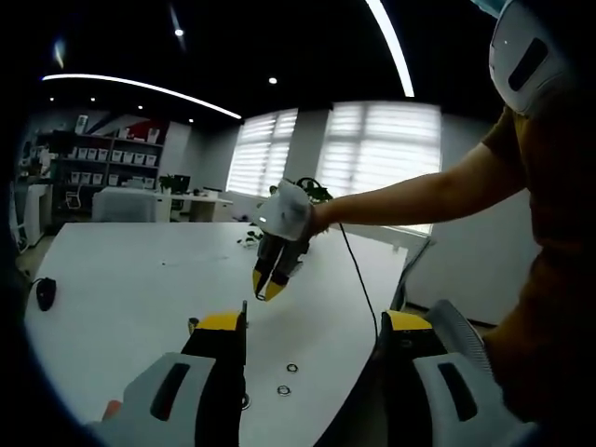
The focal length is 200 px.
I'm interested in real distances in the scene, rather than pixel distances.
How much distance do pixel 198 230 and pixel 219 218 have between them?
215.1 centimetres

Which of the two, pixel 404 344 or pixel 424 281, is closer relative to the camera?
pixel 404 344

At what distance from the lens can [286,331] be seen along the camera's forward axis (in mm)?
363

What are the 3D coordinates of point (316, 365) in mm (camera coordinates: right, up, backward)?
(15, -233, -277)

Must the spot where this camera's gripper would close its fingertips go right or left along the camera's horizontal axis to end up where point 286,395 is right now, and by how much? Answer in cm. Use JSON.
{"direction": "left", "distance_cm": 3.3}

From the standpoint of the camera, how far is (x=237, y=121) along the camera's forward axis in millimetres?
4091

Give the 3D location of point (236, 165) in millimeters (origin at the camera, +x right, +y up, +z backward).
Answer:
(-1608, 1426, -4089)

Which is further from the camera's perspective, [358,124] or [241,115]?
[241,115]

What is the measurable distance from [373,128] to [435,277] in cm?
210.0

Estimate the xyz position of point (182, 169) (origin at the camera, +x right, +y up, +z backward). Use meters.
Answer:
(-3.370, 1.612, -4.405)

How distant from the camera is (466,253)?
5.484 feet

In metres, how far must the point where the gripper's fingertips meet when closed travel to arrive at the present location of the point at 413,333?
0.06

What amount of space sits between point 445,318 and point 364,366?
0.552 feet

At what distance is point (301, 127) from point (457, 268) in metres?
3.11

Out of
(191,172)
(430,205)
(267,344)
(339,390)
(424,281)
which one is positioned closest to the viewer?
(339,390)

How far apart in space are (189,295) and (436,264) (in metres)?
2.31

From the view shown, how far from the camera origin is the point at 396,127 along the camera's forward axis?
86.46 inches

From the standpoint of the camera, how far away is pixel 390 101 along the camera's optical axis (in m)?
2.20

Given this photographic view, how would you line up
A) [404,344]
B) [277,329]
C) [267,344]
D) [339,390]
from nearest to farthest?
1. [404,344]
2. [339,390]
3. [267,344]
4. [277,329]

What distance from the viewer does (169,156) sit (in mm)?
3932

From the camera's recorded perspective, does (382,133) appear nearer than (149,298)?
No

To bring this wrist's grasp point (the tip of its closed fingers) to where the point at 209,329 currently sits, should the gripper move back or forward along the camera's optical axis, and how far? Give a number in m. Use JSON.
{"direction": "back", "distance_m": 0.032}

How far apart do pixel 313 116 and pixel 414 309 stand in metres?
3.20

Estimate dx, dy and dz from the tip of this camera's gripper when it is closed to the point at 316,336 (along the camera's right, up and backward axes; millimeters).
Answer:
(15, -163, -245)

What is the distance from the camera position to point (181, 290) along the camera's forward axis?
39.6 centimetres

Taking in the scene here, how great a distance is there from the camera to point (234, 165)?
4.14 metres

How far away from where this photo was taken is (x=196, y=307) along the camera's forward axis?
1.152 ft
